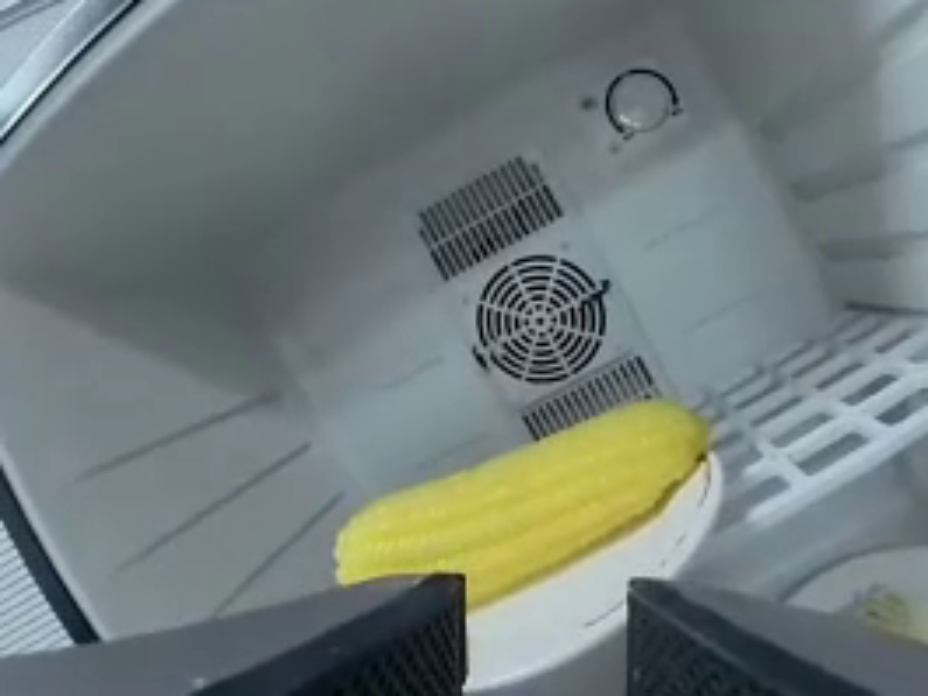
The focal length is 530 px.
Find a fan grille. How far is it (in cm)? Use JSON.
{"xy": [551, 316], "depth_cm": 31.8}
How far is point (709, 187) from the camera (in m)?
0.30
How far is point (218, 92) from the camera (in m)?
0.16
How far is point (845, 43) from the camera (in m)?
0.17
